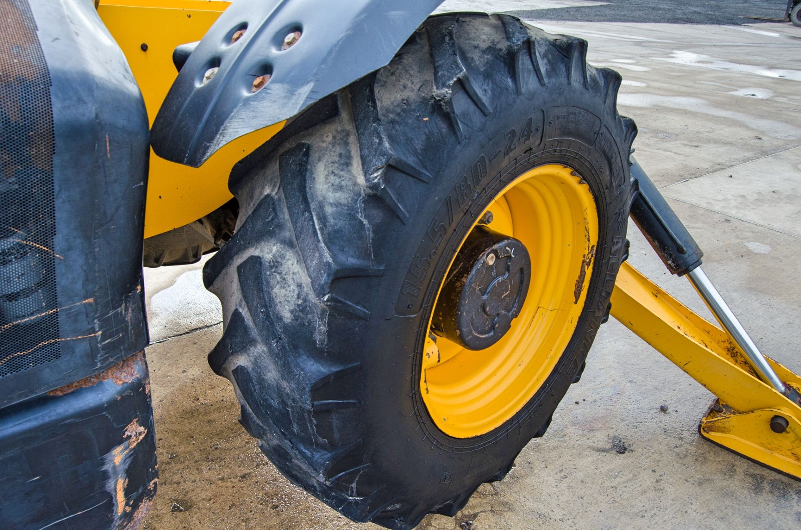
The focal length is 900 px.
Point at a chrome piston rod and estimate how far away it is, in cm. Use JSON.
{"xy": [734, 327], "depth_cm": 227.1}
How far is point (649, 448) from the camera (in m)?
2.354
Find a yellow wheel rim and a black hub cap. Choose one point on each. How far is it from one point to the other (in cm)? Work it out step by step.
Yellow wheel rim: pixel (542, 310), depth ≈ 207.4 cm
Black hub cap: pixel (483, 290), depth ≈ 181.4 cm
Offset in the image plane ≈ 17.1 cm
Depth offset = 207.4 − 181.4 = 26.0 cm
Total distance = √(offset in the image plane² + depth offset²) = √(17.1² + 26.0²) = 31.1 cm
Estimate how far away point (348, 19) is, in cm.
140.8
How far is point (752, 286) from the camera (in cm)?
317.6
